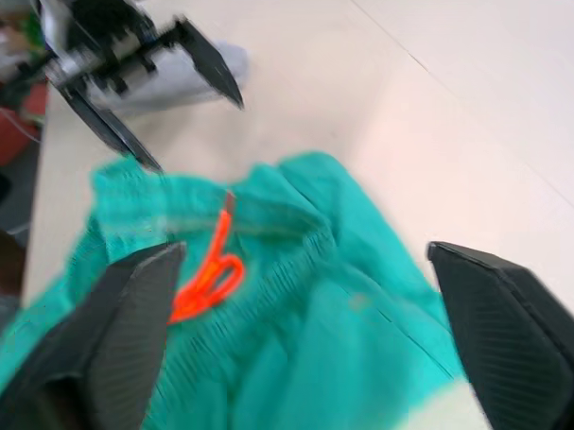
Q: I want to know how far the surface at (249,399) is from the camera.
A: 18 cm
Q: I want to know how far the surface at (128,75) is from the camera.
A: 25 cm
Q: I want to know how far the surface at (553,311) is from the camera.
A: 6 cm
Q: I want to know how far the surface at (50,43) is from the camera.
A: 23 cm
